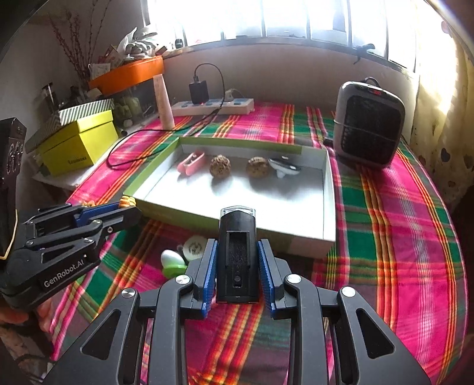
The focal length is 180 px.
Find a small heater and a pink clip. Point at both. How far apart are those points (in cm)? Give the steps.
Small heater: pixel (369, 119), depth ≈ 19.6 cm
Pink clip: pixel (196, 159), depth ≈ 26.5 cm
Difference in the image plane ≈ 26.3 cm
Depth difference = 26.5 - 19.6 = 6.9 cm
Total distance = √(difference in the image plane² + depth difference²) = √(26.3² + 6.9²) = 27.2 cm
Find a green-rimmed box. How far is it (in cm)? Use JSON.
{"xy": [295, 210], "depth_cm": 20.4}
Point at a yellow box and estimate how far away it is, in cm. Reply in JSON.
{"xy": [94, 143], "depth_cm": 35.4}
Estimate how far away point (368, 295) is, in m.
0.121
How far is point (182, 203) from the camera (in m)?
0.229
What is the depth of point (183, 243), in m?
0.188
